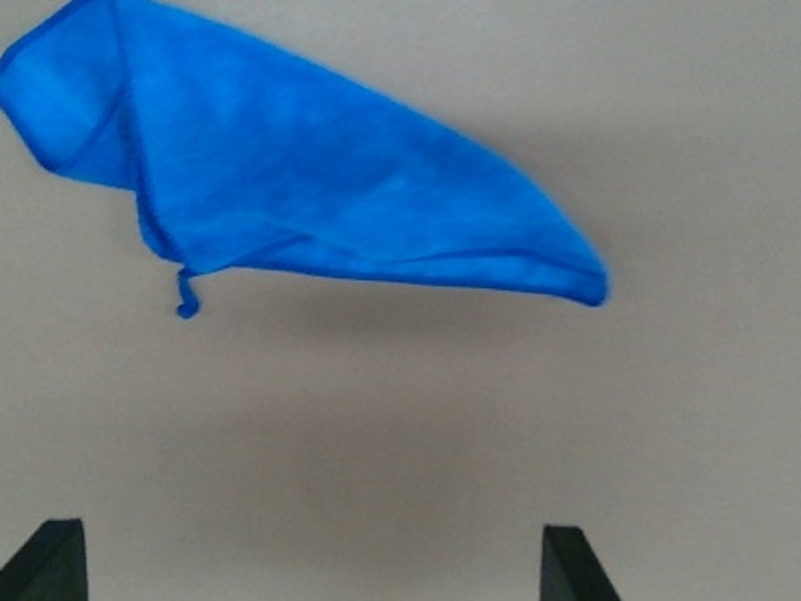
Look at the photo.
Robot, how far forward along the tool axis is the towel at (279, 177) from your fingertips? No need to be exact.
12 inches.
in the cam frame, jaws up or down toward the towel at (279, 177)
Up.
For alignment with the towel at (279, 177), is a rightward move of the end effector required? Answer yes or no.
No.
